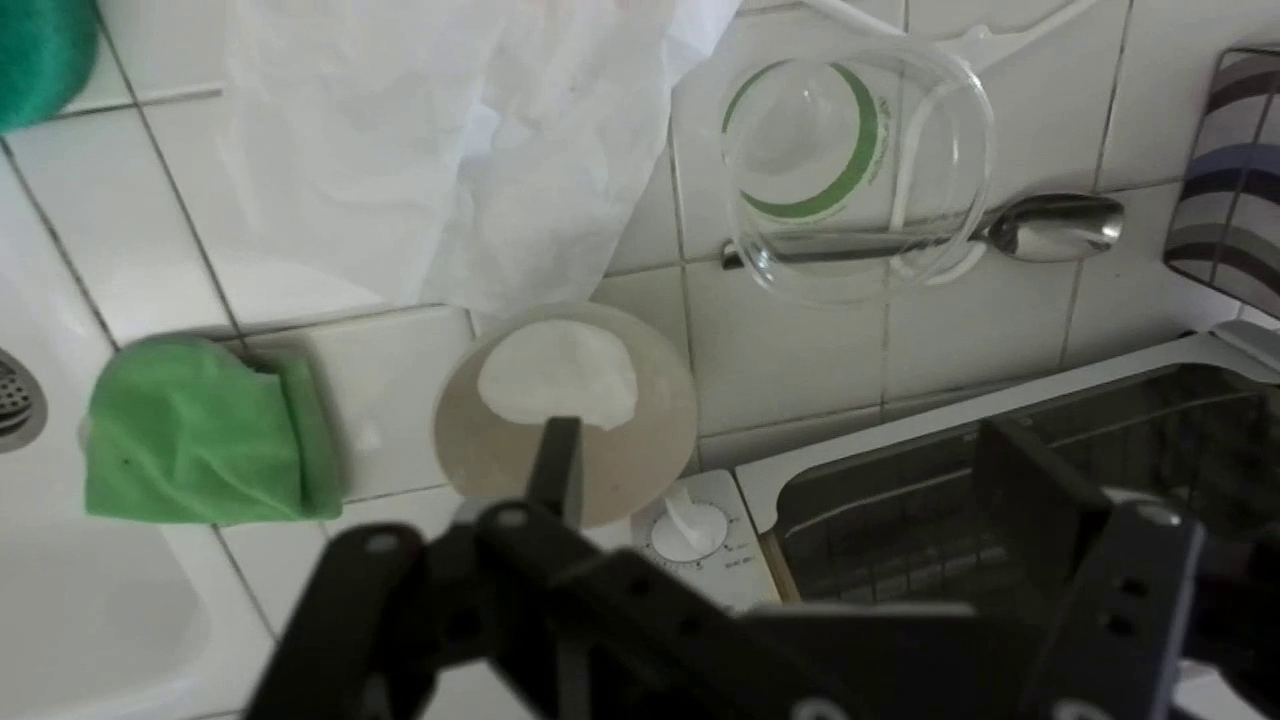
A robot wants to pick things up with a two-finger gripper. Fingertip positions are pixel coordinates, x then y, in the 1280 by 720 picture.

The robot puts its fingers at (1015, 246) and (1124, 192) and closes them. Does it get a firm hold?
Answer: No

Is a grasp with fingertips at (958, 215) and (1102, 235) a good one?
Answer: Yes

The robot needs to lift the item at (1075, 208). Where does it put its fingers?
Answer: [[1018, 270], [1045, 173]]

